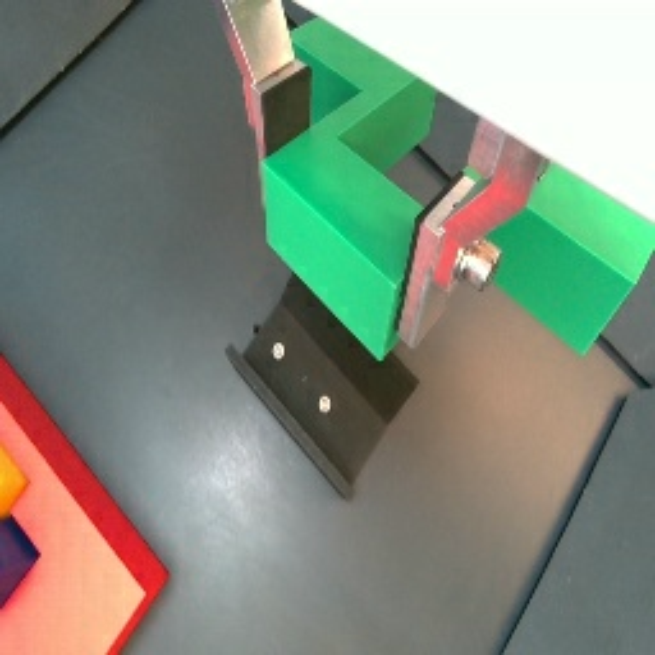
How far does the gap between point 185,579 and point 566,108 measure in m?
0.33

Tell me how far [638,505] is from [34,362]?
487mm

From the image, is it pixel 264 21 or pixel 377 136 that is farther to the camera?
pixel 377 136

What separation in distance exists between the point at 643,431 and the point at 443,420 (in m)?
0.16

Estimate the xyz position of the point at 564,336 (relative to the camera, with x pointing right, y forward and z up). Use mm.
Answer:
(96, 157, -2)

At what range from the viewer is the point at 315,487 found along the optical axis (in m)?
0.32

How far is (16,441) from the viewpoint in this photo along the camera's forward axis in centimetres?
26.5

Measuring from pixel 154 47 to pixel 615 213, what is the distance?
1.350 feet

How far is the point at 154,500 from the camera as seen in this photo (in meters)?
0.31

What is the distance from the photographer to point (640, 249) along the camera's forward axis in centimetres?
13.9

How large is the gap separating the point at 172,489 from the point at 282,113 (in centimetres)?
24.9

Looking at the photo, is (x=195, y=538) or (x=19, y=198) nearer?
(x=195, y=538)

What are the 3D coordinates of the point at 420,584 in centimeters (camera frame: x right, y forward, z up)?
(7.9, 31.2, -15.0)

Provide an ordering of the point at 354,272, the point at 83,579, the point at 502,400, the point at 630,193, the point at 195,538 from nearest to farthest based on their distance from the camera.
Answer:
the point at 630,193
the point at 354,272
the point at 83,579
the point at 195,538
the point at 502,400

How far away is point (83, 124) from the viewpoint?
14.74 inches

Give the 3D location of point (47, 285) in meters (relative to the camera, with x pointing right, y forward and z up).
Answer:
(-0.235, 0.342, 0.029)

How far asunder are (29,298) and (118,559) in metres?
0.20

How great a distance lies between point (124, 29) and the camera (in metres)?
0.40

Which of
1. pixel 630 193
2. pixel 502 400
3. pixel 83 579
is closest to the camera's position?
pixel 630 193

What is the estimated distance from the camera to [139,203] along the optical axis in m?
0.36

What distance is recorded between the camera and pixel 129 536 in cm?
28.9

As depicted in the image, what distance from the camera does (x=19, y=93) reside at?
14.23 inches

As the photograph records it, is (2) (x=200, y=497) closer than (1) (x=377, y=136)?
No
